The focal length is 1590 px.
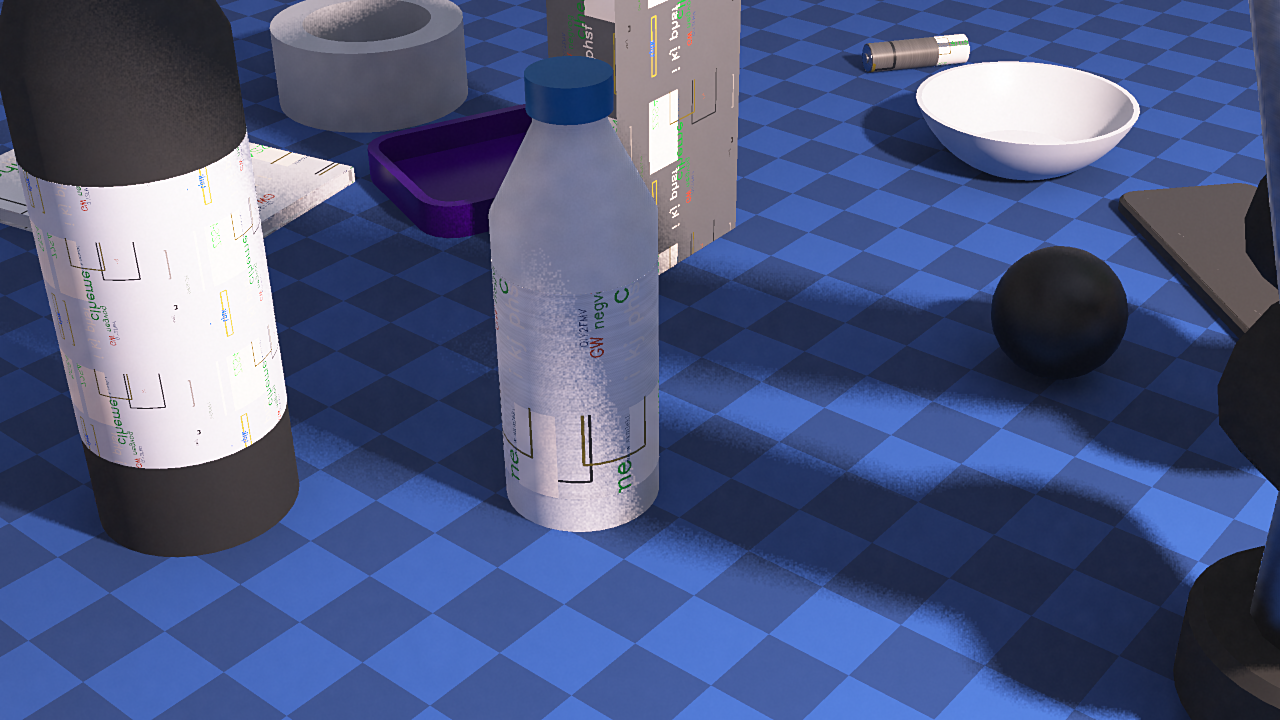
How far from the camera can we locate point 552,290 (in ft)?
1.787

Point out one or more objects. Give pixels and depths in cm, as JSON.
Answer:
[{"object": "battery", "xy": [915, 53], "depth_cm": 98.9}, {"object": "bottle", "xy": [576, 309], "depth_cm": 54.8}]

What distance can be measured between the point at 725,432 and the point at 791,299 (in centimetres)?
11.7

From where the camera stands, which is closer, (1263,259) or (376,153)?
(1263,259)

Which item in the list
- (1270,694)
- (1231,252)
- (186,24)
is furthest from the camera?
(1231,252)

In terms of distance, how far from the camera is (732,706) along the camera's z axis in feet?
1.698

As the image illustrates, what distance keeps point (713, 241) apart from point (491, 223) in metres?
0.263

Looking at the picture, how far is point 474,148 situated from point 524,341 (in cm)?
35.6

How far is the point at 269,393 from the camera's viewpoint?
1.907 ft

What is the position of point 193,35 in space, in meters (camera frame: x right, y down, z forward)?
(-0.142, -0.103, 0.505)

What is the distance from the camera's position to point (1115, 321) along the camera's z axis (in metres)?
0.657

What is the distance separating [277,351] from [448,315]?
0.159m

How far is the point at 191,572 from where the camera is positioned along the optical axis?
0.579m

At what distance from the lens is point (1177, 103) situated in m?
0.949

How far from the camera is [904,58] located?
98.9 centimetres

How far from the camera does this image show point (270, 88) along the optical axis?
3.228 ft

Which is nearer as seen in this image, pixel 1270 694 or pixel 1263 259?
pixel 1270 694

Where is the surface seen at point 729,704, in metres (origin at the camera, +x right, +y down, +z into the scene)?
(0.029, 0.112, 0.518)
